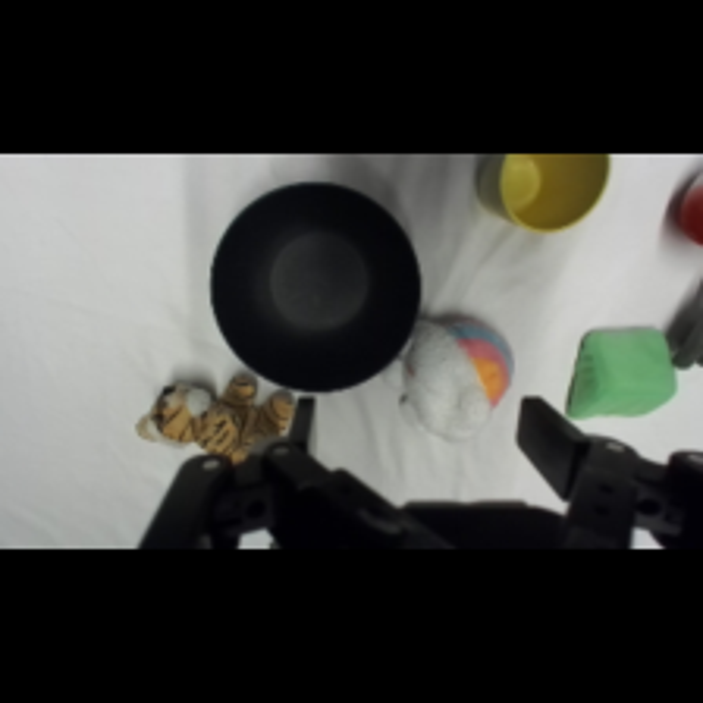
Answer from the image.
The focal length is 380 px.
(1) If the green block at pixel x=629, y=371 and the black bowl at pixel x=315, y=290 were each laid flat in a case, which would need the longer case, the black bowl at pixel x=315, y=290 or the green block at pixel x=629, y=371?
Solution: the black bowl
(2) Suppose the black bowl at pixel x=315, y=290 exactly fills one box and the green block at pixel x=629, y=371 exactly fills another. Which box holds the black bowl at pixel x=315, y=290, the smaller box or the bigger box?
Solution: the bigger box
